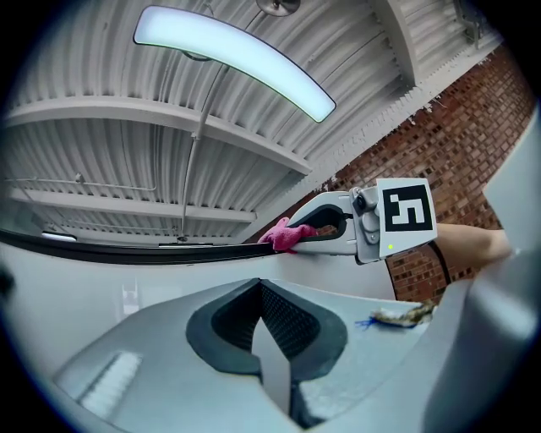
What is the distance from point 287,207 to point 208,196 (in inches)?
46.95

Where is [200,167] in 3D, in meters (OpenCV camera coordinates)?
(-0.824, -0.537, 1.317)

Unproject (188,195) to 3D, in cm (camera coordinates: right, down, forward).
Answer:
(-121.7, -27.5, 167.0)

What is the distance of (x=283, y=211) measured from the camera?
6.028 feet

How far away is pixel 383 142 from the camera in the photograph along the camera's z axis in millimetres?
871

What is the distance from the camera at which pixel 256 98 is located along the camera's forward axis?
32.45 inches

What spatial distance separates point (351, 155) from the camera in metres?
1.126

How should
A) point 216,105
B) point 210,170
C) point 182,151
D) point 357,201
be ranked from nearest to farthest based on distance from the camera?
point 357,201
point 216,105
point 182,151
point 210,170

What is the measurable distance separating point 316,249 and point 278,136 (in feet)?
4.429

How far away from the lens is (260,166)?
1.534 metres

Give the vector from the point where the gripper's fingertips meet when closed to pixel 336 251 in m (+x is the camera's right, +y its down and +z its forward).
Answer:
(0.076, -0.004, 0.047)

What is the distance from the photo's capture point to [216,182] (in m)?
1.599

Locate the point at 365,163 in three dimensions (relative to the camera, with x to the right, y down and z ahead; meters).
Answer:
(0.879, -0.483, 1.016)

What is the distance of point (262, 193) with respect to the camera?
206.4 cm

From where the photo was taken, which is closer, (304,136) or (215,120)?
(215,120)

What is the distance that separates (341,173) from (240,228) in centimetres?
232.8

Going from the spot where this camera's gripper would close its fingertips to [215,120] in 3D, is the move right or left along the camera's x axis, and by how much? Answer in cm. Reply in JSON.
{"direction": "left", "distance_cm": 48.2}

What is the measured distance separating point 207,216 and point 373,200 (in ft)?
7.322

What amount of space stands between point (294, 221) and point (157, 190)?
6.549 feet

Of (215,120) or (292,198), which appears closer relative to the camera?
(215,120)

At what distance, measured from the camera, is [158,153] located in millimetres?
962

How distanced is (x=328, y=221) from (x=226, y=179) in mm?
1608

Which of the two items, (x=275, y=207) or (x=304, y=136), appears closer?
(x=304, y=136)

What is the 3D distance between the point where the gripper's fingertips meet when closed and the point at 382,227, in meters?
0.117

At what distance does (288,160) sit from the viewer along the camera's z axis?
4.378ft

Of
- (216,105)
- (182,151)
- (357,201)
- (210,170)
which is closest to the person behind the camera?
(357,201)
